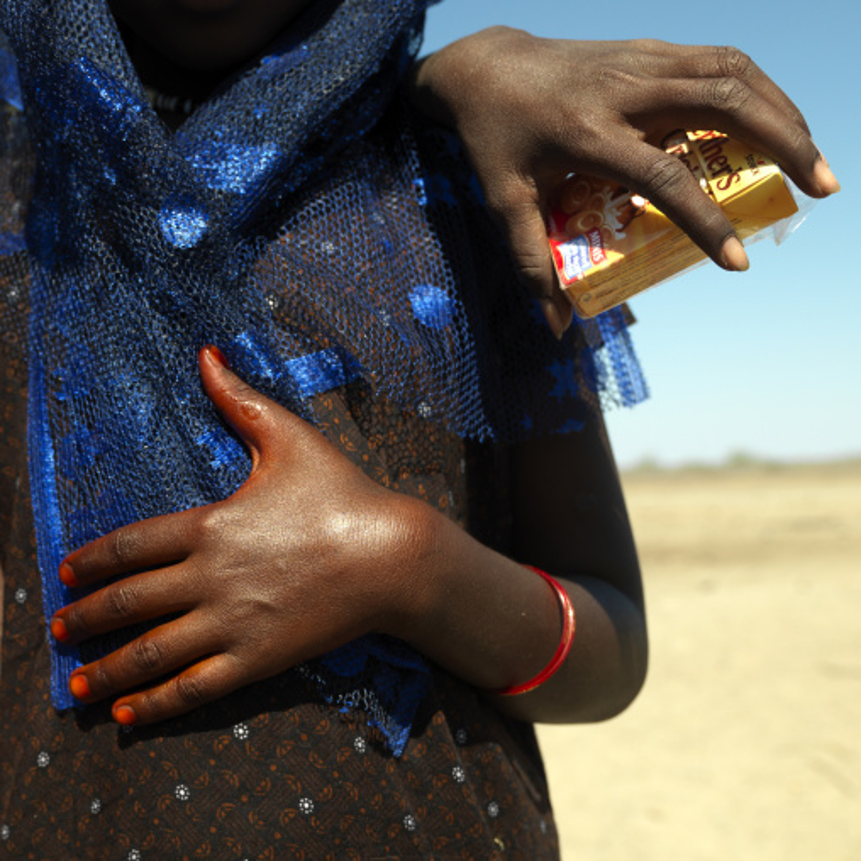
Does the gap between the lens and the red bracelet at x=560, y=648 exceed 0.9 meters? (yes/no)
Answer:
no
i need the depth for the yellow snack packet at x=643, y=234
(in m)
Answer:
0.611 meters
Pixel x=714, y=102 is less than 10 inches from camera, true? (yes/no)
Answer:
no
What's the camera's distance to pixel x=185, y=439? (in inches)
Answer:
24.5 inches
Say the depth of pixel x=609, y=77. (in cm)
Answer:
59.9 centimeters
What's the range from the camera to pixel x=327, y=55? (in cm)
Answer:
65.6 centimeters
